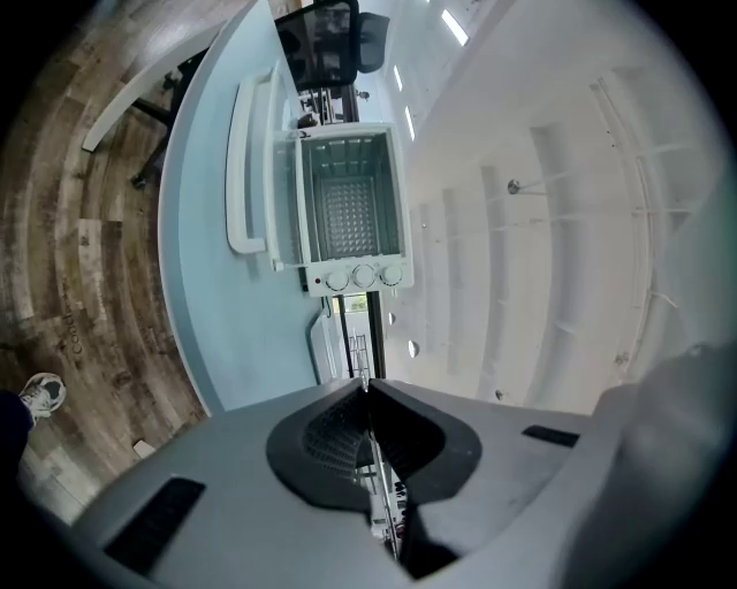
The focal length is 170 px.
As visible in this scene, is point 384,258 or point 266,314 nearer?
point 266,314

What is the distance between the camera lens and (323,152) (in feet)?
1.295

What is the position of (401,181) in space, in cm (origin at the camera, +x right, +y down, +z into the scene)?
(8.0, -26.3, 35.5)

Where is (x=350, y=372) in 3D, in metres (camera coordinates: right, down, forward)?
(-0.109, 0.536, 1.145)

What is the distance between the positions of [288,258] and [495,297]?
152.65 inches

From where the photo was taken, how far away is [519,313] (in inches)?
98.93

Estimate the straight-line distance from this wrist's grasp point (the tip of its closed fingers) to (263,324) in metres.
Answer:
0.191

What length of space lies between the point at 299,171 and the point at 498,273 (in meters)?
3.764

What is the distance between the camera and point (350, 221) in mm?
601

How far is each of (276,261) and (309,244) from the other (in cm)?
23.3

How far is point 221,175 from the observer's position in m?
0.134

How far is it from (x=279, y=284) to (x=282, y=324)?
2.83 inches

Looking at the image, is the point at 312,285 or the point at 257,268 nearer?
the point at 257,268

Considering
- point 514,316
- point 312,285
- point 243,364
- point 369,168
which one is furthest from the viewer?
point 514,316

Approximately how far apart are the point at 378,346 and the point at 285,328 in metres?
0.866

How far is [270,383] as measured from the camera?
0.697 feet

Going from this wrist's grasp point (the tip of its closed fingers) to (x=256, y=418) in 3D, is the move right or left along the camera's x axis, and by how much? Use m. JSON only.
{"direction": "left", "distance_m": 0.055}

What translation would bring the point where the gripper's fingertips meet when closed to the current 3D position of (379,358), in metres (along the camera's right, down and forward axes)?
(0.077, 0.365, 0.995)

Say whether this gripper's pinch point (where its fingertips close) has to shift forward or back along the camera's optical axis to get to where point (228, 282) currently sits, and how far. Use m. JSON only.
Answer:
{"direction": "forward", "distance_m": 0.047}

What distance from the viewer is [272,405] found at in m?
0.068

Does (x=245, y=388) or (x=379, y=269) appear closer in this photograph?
(x=245, y=388)

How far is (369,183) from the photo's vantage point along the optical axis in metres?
0.576

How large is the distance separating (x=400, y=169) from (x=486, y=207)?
3709 millimetres

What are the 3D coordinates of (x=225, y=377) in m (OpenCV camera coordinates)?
(-0.136, 0.080, 0.131)

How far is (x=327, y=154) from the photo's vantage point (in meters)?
0.409

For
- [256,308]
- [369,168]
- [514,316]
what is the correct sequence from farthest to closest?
[514,316] → [369,168] → [256,308]

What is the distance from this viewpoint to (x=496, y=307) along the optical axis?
305.1 centimetres
